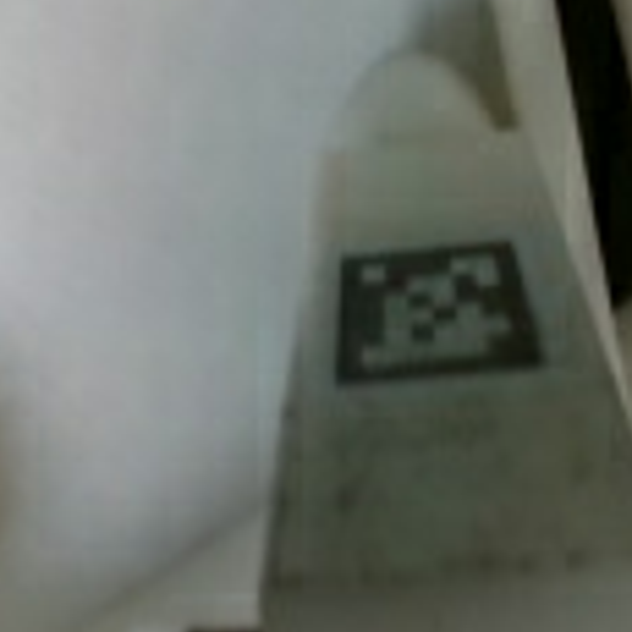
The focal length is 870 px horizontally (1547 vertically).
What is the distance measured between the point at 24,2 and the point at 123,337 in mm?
36

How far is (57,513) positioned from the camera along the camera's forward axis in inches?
6.54

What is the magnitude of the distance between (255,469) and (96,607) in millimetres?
32

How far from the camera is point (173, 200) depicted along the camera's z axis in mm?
153

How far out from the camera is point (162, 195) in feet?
0.501

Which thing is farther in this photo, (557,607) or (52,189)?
(52,189)

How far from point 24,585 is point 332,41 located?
0.267ft

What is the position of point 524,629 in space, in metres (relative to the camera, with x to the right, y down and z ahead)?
(0.015, 0.012, 0.061)

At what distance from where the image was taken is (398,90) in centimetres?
13.9

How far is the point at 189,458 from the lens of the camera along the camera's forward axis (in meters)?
0.162

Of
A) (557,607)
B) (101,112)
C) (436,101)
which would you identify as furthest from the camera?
(101,112)

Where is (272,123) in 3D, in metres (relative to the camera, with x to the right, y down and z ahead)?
(-0.007, -0.019, 0.149)

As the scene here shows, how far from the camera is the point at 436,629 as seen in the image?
0.061 meters

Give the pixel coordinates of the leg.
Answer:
(447, 453)

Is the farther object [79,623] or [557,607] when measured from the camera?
[79,623]

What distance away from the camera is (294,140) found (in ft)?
0.489

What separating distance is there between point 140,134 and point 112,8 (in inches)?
0.50

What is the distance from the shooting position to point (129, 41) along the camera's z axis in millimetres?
148
